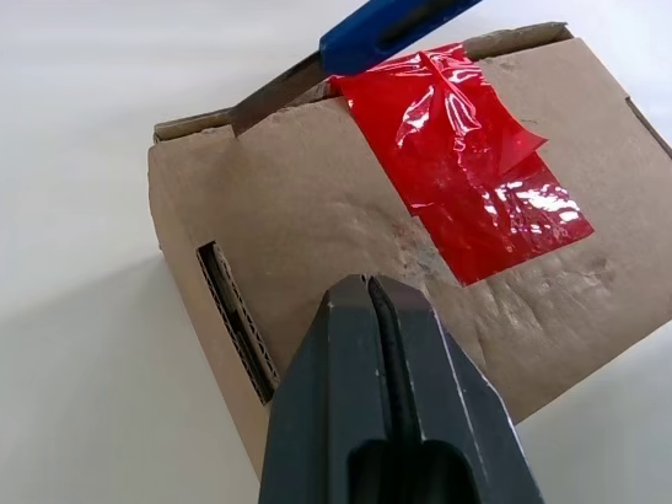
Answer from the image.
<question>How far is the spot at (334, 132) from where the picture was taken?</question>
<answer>12.2 centimeters.</answer>
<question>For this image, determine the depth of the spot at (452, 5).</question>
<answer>9.3 centimeters.</answer>
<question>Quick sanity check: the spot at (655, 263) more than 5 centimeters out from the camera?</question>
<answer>Yep.</answer>
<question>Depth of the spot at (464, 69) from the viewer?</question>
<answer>14.0 centimeters.</answer>
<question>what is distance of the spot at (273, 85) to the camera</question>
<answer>11.0 centimeters.</answer>
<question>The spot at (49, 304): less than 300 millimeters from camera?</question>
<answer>Yep.</answer>
